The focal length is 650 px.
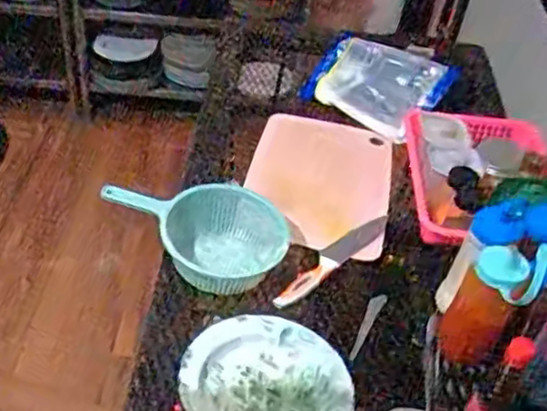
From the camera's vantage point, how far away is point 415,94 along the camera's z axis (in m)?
1.29

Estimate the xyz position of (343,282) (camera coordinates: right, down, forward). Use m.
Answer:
(0.101, 0.113, 0.973)

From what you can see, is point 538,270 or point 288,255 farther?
point 288,255

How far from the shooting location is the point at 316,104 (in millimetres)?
1361

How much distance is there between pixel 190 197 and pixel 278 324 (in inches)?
9.18

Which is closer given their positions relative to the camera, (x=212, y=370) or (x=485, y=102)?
(x=212, y=370)

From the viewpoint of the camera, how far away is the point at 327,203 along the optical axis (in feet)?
4.65

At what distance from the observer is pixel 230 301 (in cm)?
93.4

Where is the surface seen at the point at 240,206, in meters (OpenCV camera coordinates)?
(-0.049, 0.001, 0.971)

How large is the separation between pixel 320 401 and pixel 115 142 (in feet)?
2.72

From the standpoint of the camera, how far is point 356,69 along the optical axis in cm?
131.4

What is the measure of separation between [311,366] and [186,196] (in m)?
0.31

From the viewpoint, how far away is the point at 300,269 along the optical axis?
980mm

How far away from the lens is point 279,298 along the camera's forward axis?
95.1cm

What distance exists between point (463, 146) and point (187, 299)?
1.722ft

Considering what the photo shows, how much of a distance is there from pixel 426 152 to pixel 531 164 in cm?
16.2

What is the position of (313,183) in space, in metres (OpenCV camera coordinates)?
(0.082, -0.046, 1.400)

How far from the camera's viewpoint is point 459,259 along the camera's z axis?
90.5 cm

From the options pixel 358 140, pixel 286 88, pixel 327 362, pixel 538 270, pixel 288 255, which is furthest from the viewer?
pixel 286 88

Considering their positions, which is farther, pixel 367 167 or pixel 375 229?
pixel 367 167

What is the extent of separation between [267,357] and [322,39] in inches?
27.11

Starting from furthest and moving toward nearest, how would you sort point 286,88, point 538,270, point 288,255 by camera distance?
point 286,88
point 288,255
point 538,270

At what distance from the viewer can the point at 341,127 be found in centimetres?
128.4
